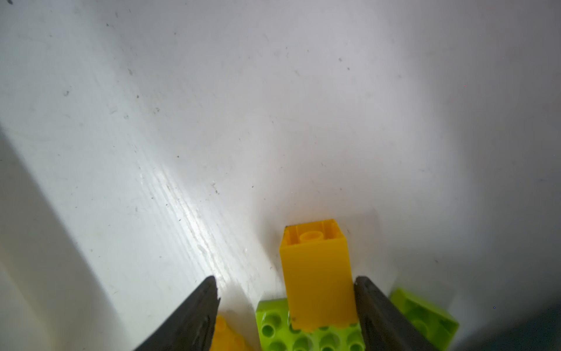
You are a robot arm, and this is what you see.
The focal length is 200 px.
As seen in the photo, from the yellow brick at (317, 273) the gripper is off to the left.
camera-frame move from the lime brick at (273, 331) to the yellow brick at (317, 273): 0.023 m to the right, 0.044 m up and 0.024 m back
